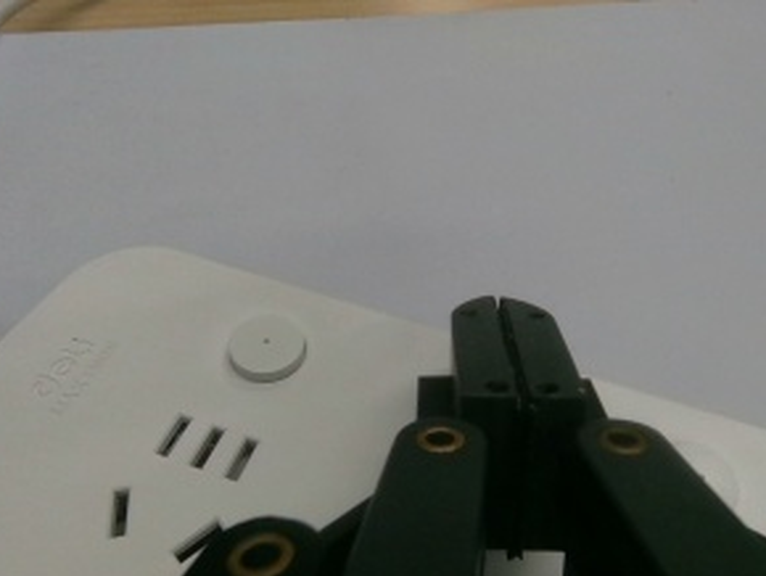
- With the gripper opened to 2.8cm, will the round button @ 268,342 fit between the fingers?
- Yes
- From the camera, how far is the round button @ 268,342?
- 11cm
